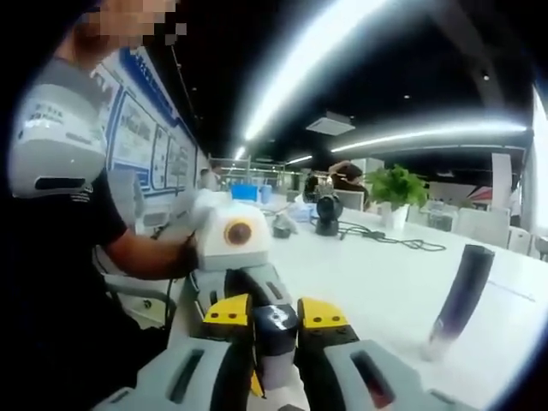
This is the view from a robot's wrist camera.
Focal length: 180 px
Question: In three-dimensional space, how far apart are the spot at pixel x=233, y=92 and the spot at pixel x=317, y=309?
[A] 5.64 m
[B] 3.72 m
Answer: B

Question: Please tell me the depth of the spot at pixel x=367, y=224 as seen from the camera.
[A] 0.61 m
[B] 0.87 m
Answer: B

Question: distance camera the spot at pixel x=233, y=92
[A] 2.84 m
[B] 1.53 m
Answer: A

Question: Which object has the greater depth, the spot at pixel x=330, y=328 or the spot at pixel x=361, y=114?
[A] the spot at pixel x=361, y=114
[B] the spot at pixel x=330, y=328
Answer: A

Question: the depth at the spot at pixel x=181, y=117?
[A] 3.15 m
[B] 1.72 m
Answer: A

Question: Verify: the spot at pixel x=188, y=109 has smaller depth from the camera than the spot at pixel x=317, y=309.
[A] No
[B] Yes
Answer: A

